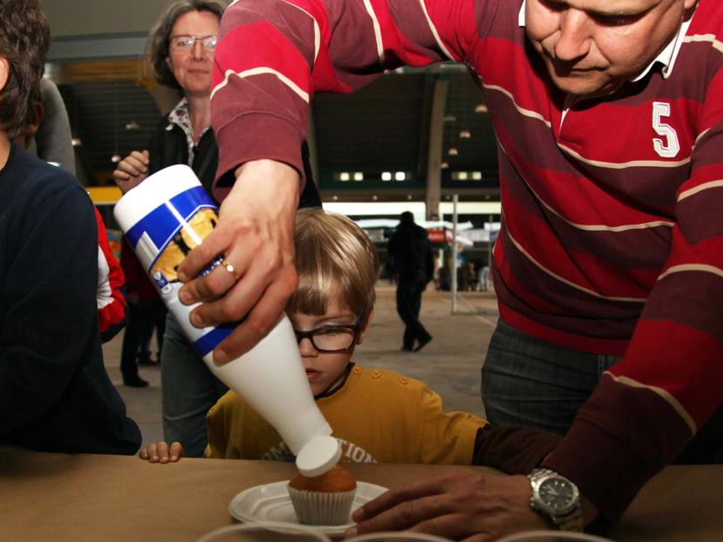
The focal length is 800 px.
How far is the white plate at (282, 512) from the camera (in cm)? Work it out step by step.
Endpoints: (233, 497), (378, 496)
Actual size ≈ 18.6 cm
Size in the image = √((378 − 233)² + (497 − 496)²) = 145 px
Distance = focal length × actual size / size in the image = 800 × 18.6 / 145 = 102.6 cm
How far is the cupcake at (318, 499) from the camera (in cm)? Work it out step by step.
Endpoints: (287, 489), (356, 489)
Actual size ≈ 8.3 cm
Size in the image = 356 − 287 = 69 px
Distance = focal length × actual size / size in the image = 800 × 8.3 / 69 = 96.2 cm
